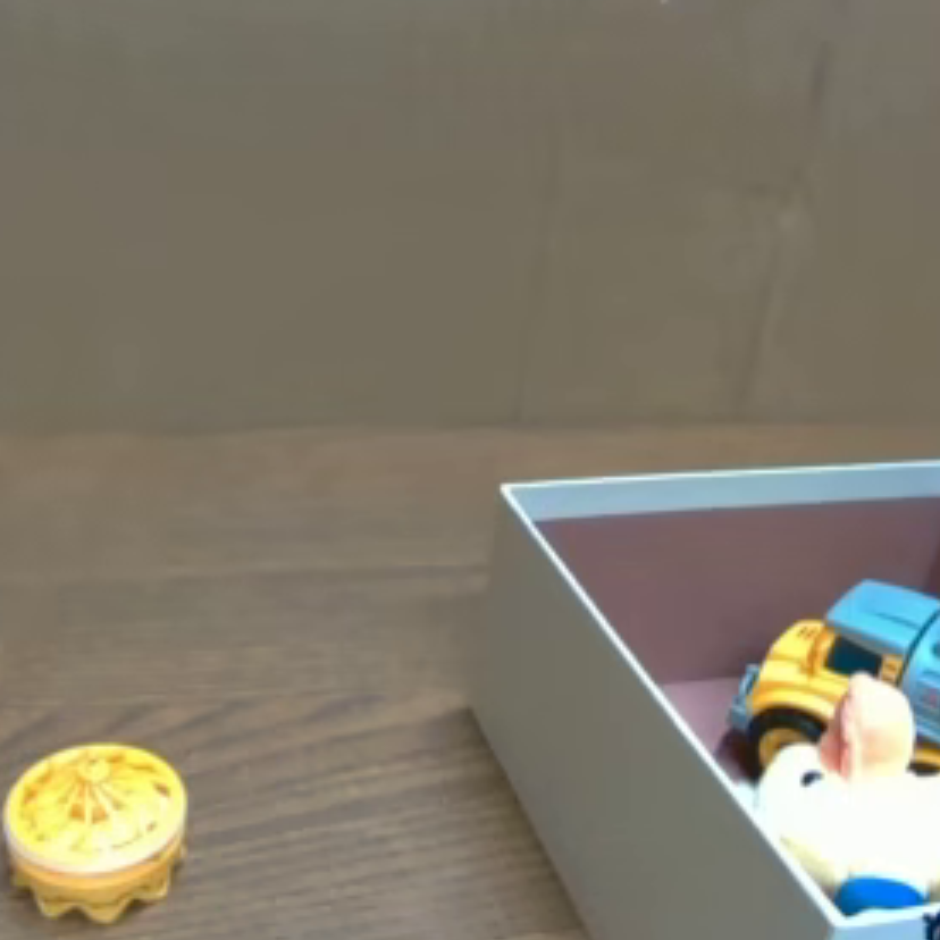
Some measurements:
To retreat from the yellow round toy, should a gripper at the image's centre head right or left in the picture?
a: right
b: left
a: right
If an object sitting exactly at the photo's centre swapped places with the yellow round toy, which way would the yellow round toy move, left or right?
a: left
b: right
b: right
